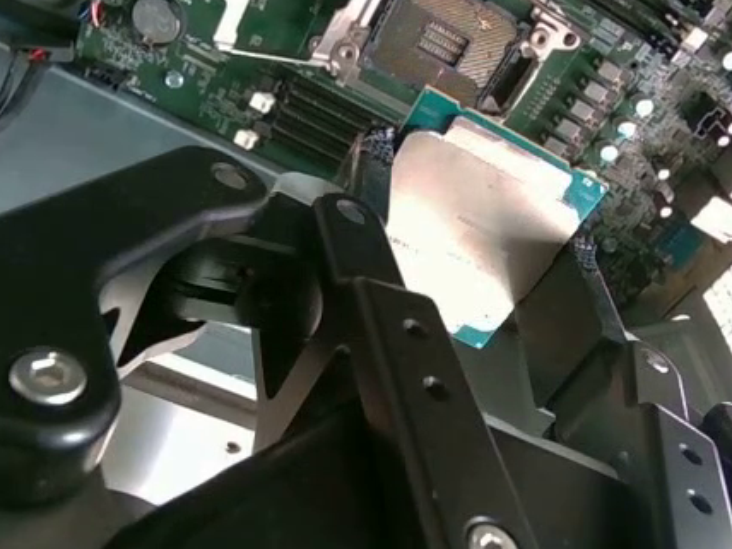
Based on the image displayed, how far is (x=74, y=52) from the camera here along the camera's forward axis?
1.014 ft

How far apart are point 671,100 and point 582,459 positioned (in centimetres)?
25.4

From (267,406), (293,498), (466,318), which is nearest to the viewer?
(293,498)

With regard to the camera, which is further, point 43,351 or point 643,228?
point 643,228

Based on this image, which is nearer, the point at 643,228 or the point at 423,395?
the point at 423,395

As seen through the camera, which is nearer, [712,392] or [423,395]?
[423,395]

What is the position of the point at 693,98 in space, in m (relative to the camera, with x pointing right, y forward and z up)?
(0.149, 0.295, 0.080)

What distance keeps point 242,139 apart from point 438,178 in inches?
7.32

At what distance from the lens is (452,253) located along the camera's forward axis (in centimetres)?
14.9

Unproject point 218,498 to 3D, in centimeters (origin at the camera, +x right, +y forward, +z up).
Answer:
(-1.4, 6.4, -2.1)

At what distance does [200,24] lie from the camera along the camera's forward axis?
0.298 meters

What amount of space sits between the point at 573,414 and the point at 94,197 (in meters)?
0.088

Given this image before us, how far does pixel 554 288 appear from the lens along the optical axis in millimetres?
146

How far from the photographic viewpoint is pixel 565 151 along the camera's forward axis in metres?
0.316

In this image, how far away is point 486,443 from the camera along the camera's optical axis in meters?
0.074

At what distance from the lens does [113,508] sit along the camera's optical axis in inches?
2.62

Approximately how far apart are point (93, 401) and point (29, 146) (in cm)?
23.2

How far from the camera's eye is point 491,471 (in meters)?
0.071

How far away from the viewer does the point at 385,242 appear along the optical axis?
0.109 meters

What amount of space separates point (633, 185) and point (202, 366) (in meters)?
0.225

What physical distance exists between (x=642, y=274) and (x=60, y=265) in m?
0.326

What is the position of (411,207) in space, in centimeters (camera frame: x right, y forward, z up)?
(1.0, 14.4, 1.4)

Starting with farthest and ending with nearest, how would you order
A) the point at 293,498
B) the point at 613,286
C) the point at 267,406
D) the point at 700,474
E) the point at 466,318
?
the point at 613,286, the point at 466,318, the point at 267,406, the point at 700,474, the point at 293,498
